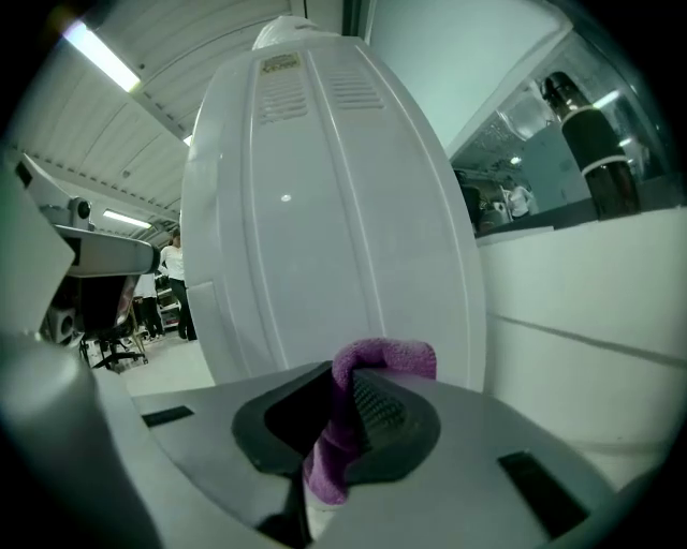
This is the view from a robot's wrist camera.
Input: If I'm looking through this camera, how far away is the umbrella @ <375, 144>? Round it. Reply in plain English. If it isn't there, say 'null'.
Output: null
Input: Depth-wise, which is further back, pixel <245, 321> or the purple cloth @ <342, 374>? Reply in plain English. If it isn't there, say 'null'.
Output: Between pixel <245, 321> and the purple cloth @ <342, 374>, the greater distance from the camera belongs to pixel <245, 321>.
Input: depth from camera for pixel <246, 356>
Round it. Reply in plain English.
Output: From the lens, pixel <246, 356> is about 5 inches away.
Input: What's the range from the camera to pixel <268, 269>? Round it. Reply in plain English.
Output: The distance from the camera to pixel <268, 269> is 5 inches.
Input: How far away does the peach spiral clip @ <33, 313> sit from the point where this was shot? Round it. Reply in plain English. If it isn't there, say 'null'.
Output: null
